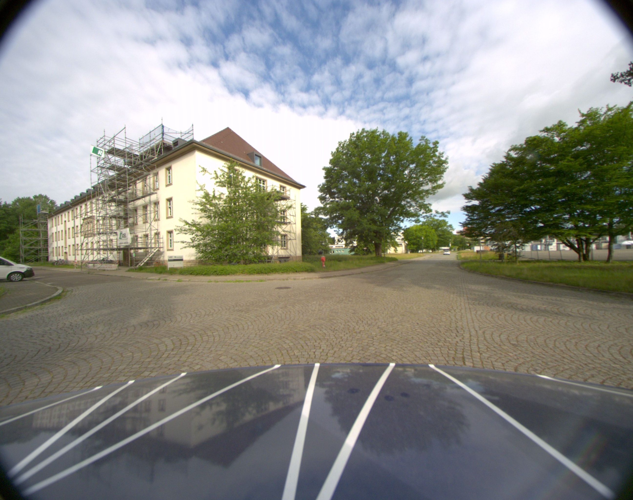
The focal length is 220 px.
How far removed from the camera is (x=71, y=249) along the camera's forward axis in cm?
4623

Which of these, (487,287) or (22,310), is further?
(487,287)

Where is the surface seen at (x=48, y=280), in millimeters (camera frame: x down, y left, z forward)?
(2182, 20996, 17326)

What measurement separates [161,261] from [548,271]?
33.5 m

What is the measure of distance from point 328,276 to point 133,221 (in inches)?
1125

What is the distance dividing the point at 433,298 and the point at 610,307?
489 centimetres

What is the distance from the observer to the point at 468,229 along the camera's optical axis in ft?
69.4

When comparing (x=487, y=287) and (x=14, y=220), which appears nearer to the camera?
(x=487, y=287)

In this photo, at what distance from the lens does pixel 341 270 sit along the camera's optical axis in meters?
18.6

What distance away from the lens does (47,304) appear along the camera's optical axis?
871 cm

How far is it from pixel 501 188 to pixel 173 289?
25434mm

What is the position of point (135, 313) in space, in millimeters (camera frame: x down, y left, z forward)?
(1791, 5350, 6511)

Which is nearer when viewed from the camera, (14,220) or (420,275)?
(420,275)

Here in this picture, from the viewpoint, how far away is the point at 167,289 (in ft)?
36.4

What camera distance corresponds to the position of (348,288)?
10.4 meters

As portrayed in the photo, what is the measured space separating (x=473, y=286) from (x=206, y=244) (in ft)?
60.9

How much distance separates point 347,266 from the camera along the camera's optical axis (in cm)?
2097

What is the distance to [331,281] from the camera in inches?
537

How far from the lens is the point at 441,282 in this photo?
38.5 feet

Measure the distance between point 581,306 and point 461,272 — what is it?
1092cm

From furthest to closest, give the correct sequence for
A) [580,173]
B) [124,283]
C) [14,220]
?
1. [14,220]
2. [580,173]
3. [124,283]

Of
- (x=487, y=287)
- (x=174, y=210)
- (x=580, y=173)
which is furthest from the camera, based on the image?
(x=174, y=210)

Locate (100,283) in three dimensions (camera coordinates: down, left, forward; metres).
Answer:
(2.03, 14.25, 14.57)
